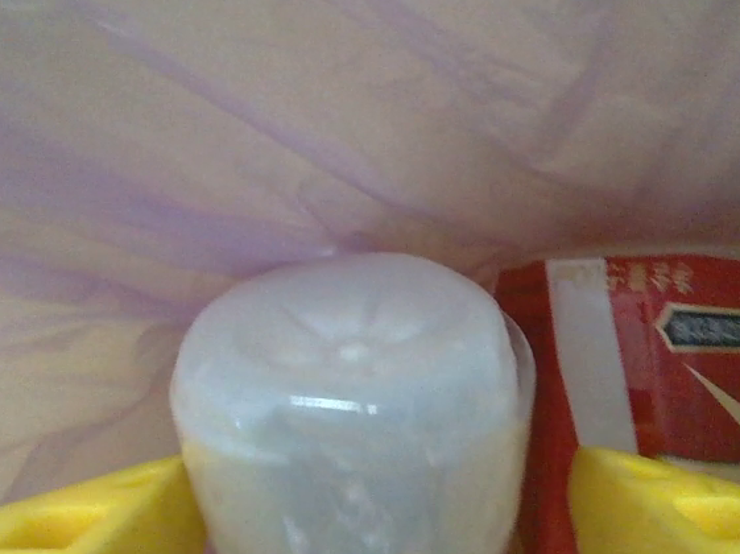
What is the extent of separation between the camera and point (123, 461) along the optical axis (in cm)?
9.3

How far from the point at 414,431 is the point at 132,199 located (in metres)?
0.049

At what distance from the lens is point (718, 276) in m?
0.092

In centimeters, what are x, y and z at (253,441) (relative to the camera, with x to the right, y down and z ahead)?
(-1.5, 2.1, 6.7)

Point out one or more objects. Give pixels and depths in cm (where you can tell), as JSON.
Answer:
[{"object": "red printed label", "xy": [660, 375], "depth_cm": 8.8}, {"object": "milky-clear plastic bottle", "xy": [348, 400]}]

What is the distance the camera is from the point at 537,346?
10.1cm

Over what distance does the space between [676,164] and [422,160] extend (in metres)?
0.045

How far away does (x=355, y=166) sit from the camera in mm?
78

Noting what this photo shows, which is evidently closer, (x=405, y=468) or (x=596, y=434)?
(x=405, y=468)

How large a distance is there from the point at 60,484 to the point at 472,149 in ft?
0.291

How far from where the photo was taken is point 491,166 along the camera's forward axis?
0.276 ft

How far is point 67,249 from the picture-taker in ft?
0.235

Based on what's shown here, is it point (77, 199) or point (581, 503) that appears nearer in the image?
point (77, 199)

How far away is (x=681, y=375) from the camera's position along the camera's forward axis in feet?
0.286

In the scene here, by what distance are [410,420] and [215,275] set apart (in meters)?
0.040

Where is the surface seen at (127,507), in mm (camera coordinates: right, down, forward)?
(-33, 32, 71)

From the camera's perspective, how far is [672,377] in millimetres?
87

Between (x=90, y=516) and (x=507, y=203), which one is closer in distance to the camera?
(x=90, y=516)
